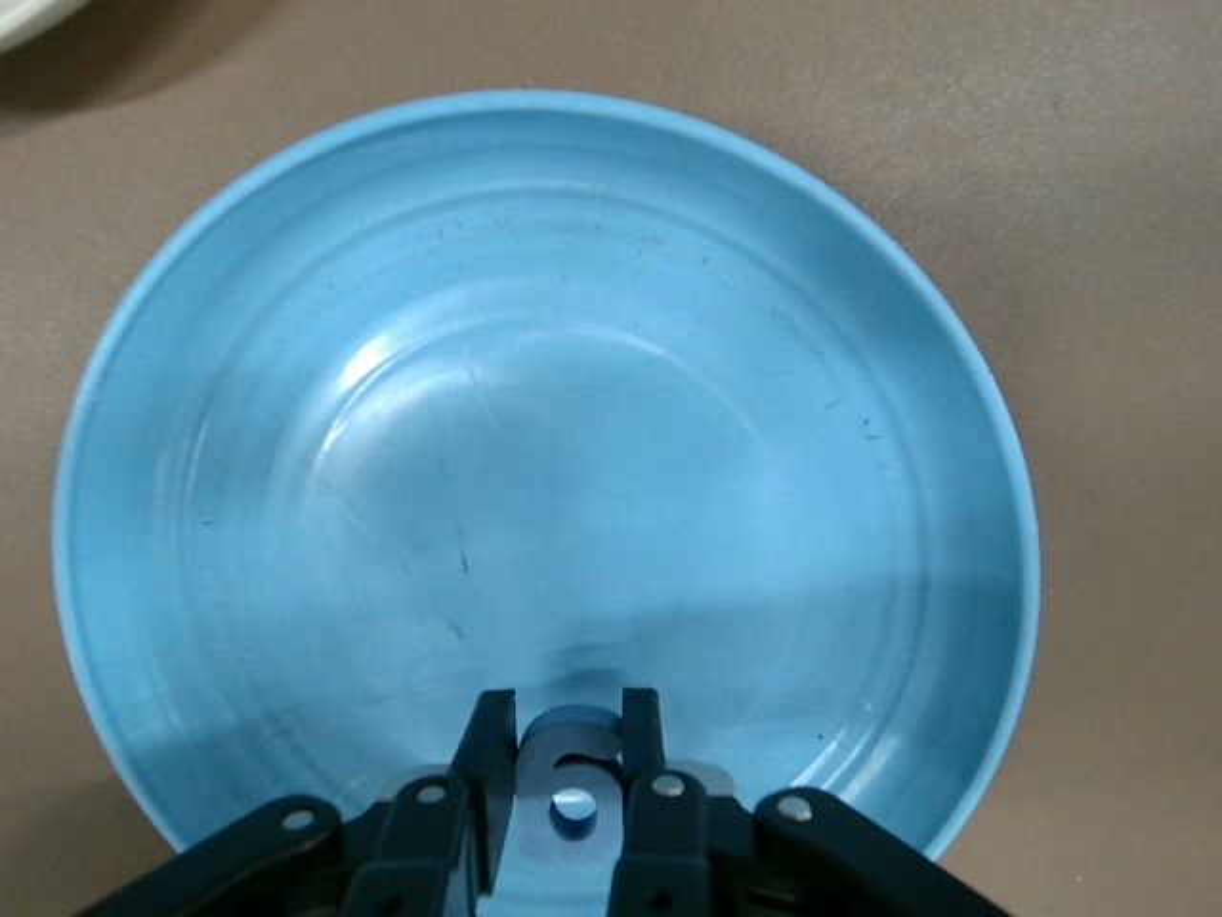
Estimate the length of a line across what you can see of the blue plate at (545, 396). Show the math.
Physical span ≈ 18.7 cm
Opposite edges: (62, 465), (1026, 475)
Apparent span = √((1026 − 62)² + (475 − 465)²) = 964 px
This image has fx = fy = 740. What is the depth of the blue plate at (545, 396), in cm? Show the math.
Depth = focal length × physical span / apparent span = 740 × 18.7 / 964 = 14.4 cm
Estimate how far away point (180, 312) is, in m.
0.144
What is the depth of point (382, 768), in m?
0.177
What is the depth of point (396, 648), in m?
0.172
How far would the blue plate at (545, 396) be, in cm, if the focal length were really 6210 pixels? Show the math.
Depth = focal length × physical span / apparent span = 6210 × 18.7 / 964 = 120.5 cm
